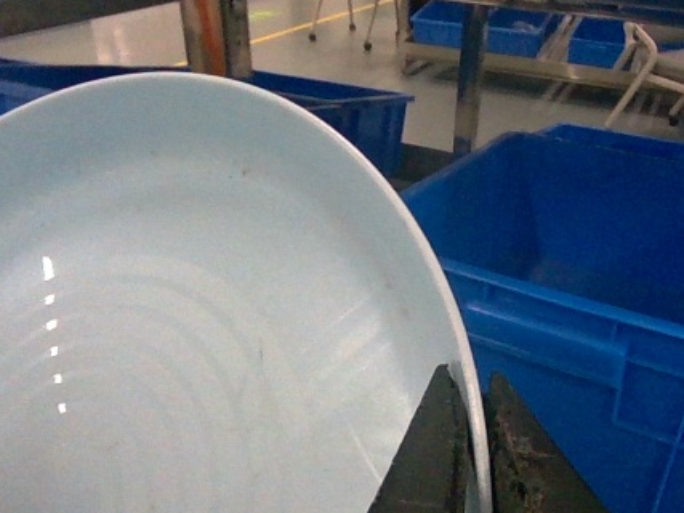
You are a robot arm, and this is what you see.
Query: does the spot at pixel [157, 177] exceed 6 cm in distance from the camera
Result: yes
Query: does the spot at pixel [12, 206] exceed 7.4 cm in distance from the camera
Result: yes
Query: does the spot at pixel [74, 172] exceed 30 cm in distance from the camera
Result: no
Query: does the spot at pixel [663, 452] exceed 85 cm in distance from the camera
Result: no
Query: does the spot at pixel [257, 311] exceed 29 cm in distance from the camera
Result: no
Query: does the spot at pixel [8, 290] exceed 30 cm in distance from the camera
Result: no
